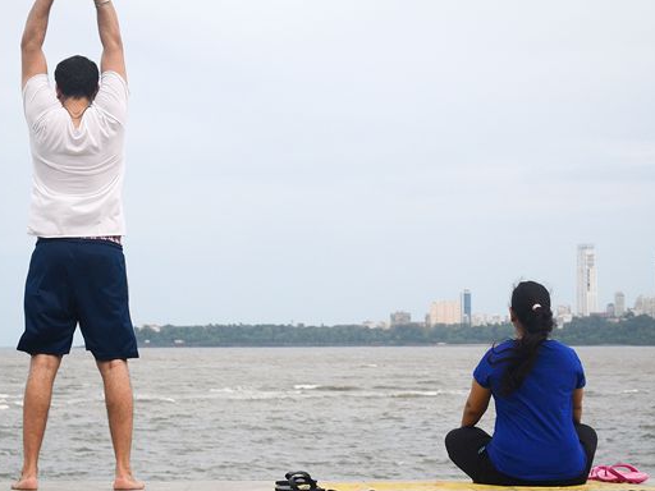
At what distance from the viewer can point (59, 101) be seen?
539cm

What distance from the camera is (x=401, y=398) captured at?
4861 centimetres

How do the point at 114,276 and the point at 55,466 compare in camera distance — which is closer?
the point at 114,276

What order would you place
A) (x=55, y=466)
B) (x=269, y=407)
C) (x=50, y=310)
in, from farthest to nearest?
(x=269, y=407)
(x=55, y=466)
(x=50, y=310)

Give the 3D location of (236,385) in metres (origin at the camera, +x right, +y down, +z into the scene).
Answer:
(-5.33, 8.16, 65.41)

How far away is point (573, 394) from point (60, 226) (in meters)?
2.68

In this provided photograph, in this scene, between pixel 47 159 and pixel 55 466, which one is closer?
pixel 47 159

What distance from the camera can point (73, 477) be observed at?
20.9m

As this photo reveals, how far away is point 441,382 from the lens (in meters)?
68.1

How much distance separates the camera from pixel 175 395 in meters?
51.9

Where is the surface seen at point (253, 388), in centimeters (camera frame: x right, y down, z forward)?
(-405, 785, 6182)

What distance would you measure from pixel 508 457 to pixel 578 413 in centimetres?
62

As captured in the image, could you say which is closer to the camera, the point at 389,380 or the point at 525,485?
the point at 525,485

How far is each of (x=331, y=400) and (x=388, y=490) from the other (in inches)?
1695

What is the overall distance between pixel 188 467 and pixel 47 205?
17.7 m

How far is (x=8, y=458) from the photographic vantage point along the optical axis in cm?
2460

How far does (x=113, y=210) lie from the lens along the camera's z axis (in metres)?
5.37

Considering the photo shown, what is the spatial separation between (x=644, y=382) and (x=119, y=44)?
65.6 metres

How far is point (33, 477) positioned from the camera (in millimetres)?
5131

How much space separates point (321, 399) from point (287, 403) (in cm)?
341

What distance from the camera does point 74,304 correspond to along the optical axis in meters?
5.31

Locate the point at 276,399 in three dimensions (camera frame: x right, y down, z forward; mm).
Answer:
(-2201, 6711, 48917)

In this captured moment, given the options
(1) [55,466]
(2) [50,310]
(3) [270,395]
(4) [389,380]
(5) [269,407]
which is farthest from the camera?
(4) [389,380]
